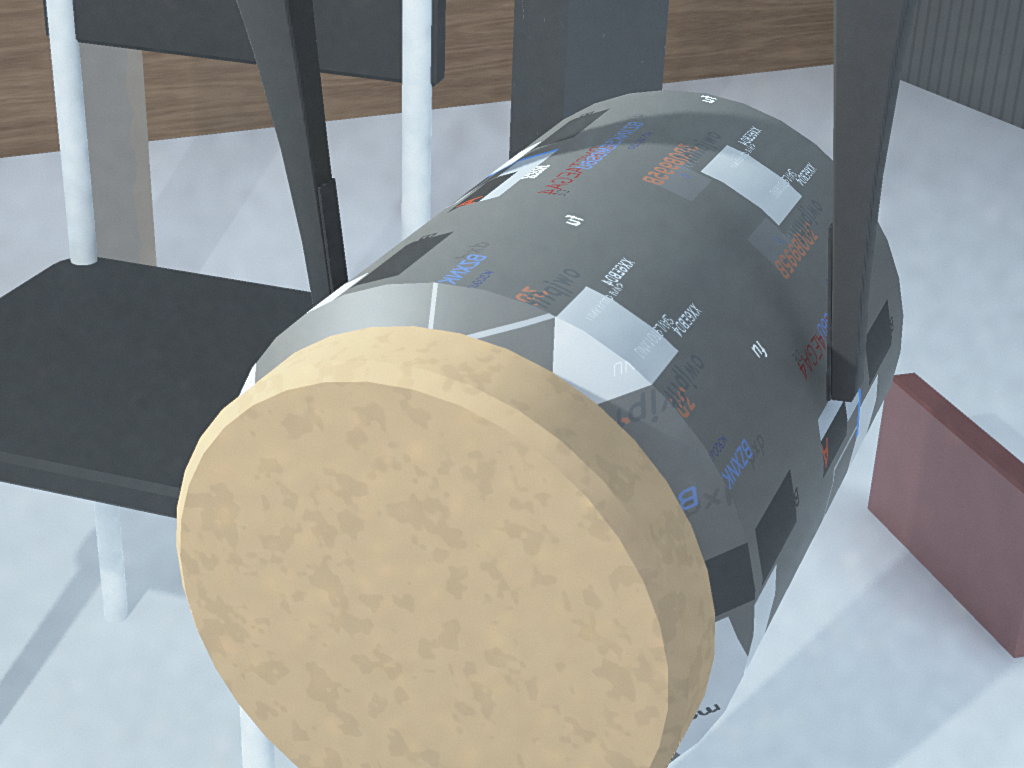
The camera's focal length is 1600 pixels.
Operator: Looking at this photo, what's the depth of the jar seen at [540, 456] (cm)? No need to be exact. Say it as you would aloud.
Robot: nineteen centimetres
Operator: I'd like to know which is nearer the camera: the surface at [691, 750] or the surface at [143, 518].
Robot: the surface at [691, 750]
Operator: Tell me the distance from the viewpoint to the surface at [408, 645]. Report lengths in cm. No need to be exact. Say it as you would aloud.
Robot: twenty-two centimetres
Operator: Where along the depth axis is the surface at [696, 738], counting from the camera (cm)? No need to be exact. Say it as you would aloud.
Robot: twenty-three centimetres
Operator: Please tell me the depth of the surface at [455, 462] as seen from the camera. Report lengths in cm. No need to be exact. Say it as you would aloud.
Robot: twenty centimetres
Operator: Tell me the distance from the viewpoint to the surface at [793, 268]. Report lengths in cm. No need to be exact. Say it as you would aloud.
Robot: twenty-five centimetres
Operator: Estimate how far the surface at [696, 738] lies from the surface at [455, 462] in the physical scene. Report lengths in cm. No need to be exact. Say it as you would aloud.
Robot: six centimetres
